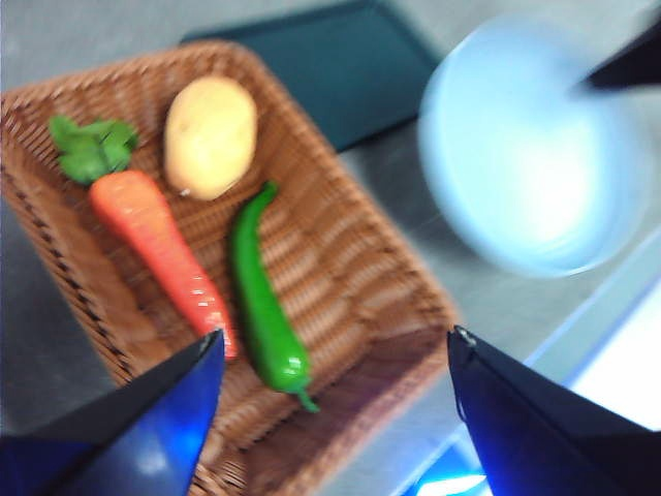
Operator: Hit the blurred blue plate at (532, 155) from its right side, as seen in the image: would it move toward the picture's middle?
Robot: yes
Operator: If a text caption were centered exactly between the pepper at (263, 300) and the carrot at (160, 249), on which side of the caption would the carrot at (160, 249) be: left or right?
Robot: left
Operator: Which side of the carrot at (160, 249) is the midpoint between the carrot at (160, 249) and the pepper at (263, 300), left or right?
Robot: right
